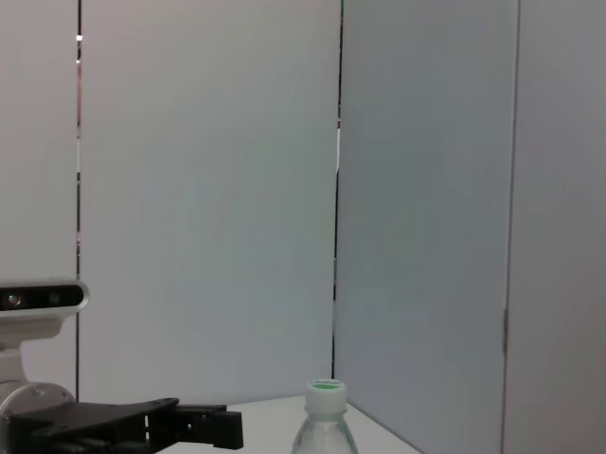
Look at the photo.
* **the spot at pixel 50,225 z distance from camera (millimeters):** 790
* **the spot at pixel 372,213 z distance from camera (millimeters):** 857
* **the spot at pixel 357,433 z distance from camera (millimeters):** 798
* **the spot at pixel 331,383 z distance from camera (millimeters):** 446
